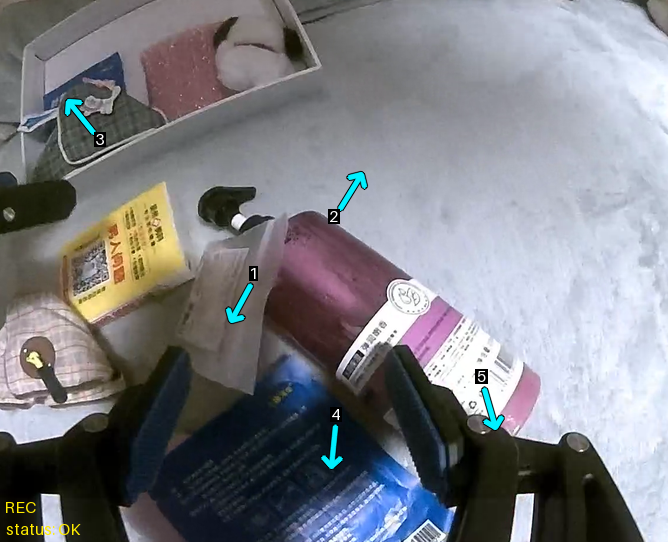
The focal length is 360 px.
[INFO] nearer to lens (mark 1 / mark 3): mark 1
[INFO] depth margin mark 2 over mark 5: 0.144 m
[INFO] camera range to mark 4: 0.139 m
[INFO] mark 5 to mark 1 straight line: 0.111 m
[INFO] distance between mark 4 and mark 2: 0.166 m
